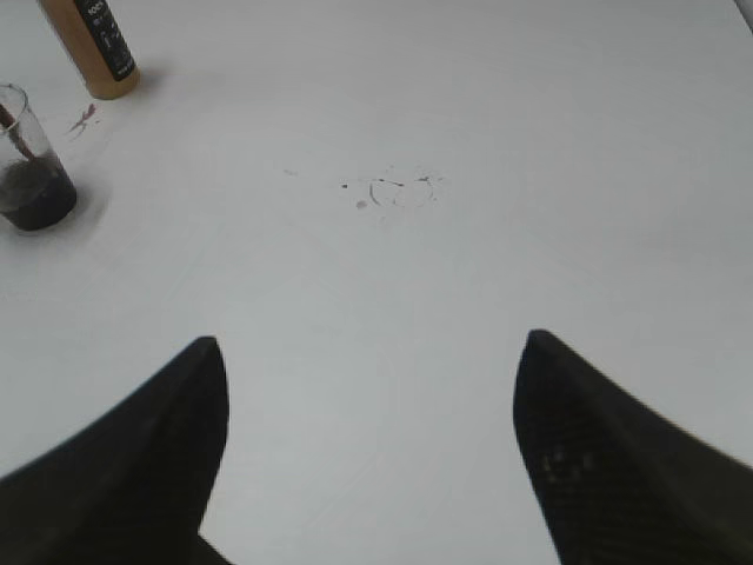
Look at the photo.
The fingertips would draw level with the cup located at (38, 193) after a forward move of 31.9 cm.
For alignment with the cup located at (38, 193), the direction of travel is left.
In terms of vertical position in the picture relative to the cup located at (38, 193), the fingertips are further down.
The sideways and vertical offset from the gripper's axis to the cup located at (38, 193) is 24.2 cm to the left and 5.9 cm down.
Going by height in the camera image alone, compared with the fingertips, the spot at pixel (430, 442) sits lower.
